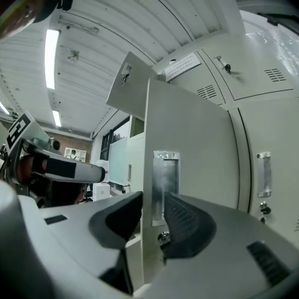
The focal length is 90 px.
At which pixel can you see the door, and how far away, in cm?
[198, 152], 12.8 cm

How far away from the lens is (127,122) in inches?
98.45

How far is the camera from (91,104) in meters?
2.209

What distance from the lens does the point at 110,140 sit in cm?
320.7

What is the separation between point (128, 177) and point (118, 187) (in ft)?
6.908

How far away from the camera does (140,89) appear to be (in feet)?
1.212

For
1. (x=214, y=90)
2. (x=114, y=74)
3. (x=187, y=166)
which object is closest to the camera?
(x=187, y=166)

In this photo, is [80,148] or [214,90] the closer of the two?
[214,90]

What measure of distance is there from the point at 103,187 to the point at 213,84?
1.976 m

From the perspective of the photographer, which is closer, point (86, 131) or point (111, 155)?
point (111, 155)

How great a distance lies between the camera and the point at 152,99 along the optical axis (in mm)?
123

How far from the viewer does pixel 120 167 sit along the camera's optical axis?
229.3cm

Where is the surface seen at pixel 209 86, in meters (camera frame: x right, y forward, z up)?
(0.227, 0.255, 0.243)

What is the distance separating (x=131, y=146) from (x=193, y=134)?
18.43 inches

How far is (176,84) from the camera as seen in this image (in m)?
0.380

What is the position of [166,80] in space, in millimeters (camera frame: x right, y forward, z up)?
(97, 434, 405)

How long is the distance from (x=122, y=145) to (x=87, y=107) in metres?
1.689

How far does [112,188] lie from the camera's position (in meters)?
2.681
